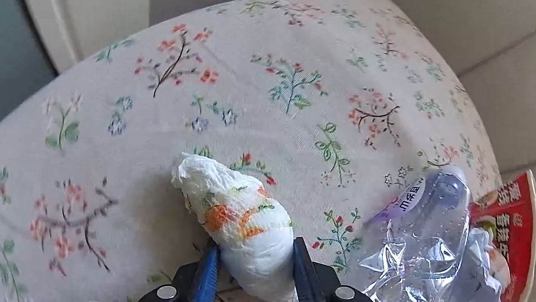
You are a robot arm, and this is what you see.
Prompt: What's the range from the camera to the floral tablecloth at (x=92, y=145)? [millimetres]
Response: 116 millimetres

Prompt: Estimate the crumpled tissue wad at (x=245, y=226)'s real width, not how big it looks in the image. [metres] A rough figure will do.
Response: 0.03 metres

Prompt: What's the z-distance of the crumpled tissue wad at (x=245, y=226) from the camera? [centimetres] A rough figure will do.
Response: 10 centimetres

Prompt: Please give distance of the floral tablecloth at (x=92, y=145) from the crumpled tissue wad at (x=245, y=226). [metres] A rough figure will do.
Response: 0.09 metres

